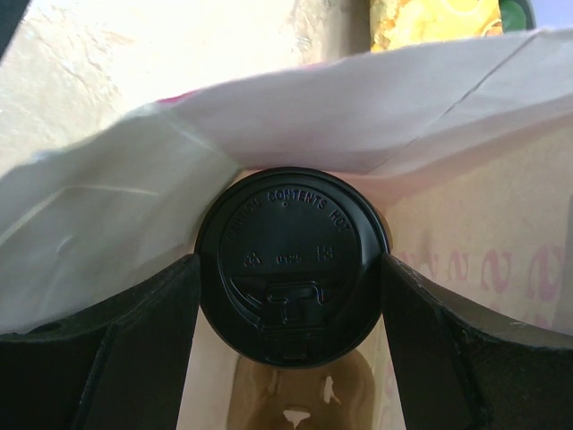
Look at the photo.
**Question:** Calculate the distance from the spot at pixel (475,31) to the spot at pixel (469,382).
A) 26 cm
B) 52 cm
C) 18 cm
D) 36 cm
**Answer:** D

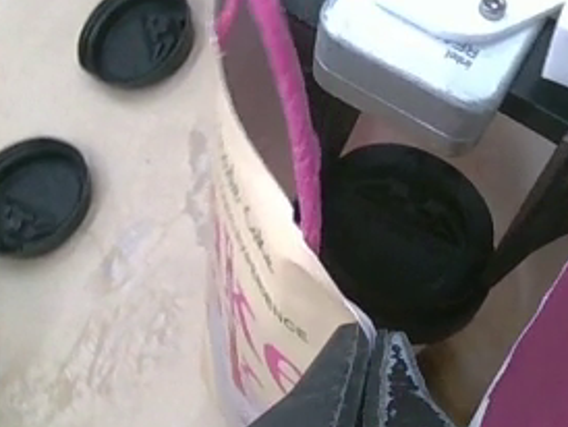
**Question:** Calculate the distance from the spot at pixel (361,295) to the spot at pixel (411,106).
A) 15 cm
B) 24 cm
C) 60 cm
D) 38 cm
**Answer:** A

